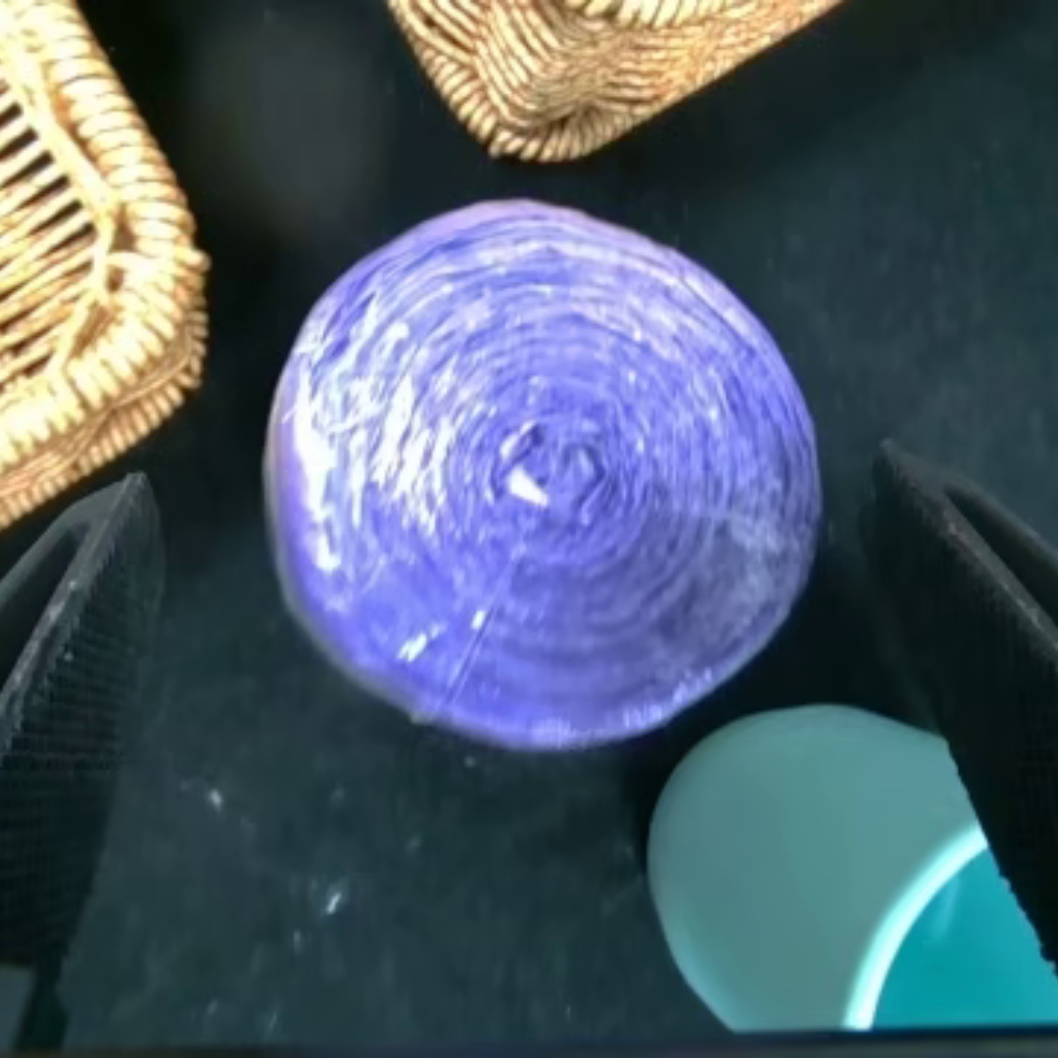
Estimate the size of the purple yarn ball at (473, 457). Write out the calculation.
True span ≈ 6.1 cm
Edge pixels: (277, 392), (807, 569)
Apparent span = √((807 - 277)² + (569 - 392)²) = 559 px
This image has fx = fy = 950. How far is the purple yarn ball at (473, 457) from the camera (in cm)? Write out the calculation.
Distance = focal length · true span / apparent span = 950 · 6.1 / 559 = 10.4 cm
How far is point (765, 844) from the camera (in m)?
0.171
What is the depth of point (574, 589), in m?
0.102
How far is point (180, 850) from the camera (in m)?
0.203
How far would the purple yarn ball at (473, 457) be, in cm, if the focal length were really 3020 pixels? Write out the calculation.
Distance = focal length · true span / apparent span = 3020 · 6.1 / 559 = 33.0 cm
